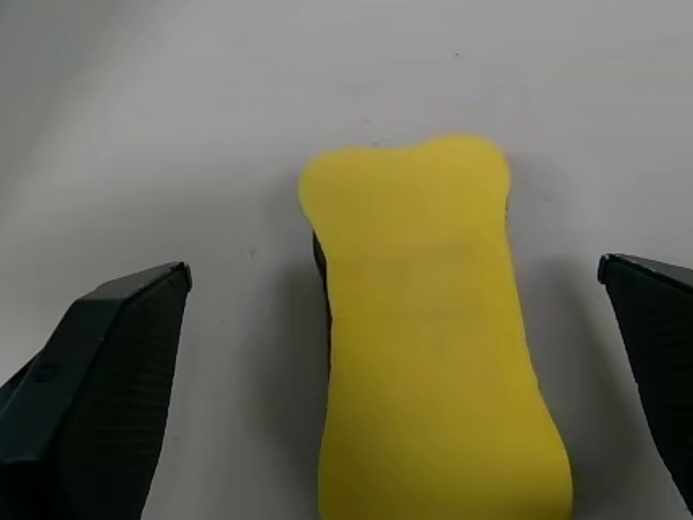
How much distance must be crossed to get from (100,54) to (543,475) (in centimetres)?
14.3

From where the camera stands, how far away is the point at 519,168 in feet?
0.427

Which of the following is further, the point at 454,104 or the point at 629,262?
the point at 454,104

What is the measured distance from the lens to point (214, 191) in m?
0.133

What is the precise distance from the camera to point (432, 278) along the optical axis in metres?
0.104

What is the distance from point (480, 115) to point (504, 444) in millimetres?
75

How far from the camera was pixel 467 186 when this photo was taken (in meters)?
0.113

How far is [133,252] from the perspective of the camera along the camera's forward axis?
12.6cm

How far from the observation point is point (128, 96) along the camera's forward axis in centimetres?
15.1

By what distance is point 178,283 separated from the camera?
0.307 feet

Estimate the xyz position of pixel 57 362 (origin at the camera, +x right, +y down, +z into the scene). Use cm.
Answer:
(-3.1, 1.1, 6.7)

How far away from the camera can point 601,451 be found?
0.335 ft

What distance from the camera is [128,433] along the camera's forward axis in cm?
7.5

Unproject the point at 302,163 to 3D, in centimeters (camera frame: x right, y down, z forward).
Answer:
(-0.9, -2.1, 13.5)

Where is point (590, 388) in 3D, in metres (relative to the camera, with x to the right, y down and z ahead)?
(0.040, 0.021, 0.107)

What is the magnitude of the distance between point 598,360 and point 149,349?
7.3 cm

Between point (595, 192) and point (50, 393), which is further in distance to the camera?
point (595, 192)

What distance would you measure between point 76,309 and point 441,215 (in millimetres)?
61

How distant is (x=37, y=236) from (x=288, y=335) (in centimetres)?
5.9

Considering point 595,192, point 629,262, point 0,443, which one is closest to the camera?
point 0,443

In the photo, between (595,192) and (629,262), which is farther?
(595,192)

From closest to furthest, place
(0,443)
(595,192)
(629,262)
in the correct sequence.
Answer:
(0,443) → (629,262) → (595,192)

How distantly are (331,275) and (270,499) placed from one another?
37mm
